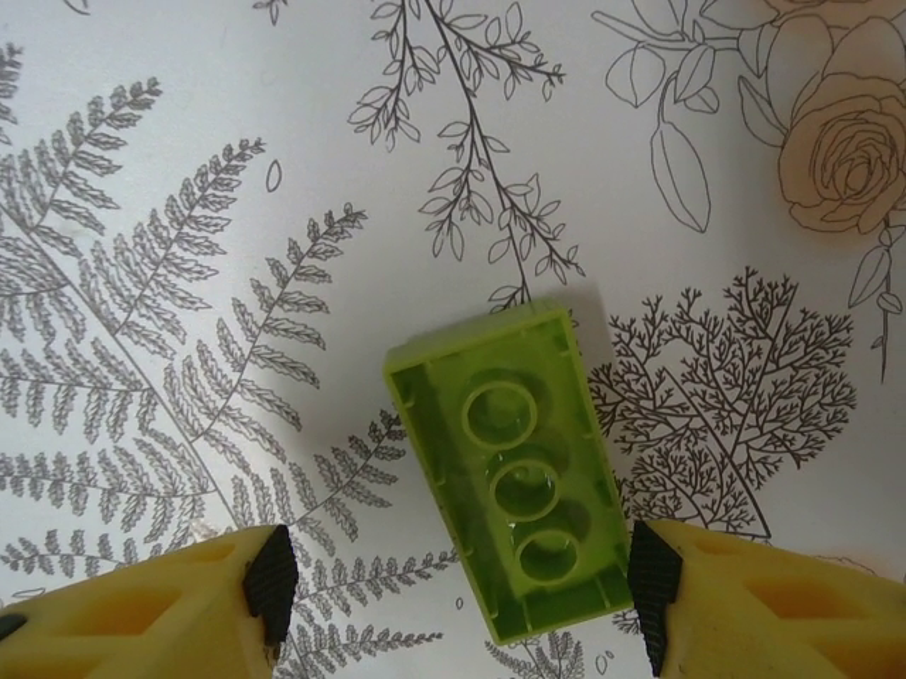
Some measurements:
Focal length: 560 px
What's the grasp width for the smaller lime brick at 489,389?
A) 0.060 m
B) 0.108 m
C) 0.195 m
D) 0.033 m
D
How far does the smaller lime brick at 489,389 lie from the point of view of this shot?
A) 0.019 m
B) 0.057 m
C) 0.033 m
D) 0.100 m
D
